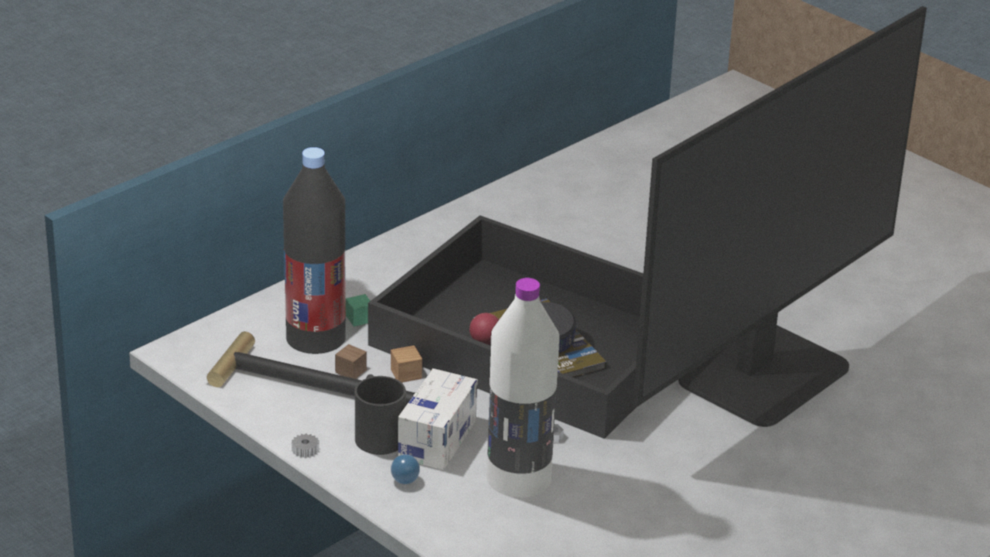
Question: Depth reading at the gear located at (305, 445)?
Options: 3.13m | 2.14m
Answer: 3.13m

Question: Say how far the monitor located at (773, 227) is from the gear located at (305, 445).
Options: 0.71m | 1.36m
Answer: 0.71m

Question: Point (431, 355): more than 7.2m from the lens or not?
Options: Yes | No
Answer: No

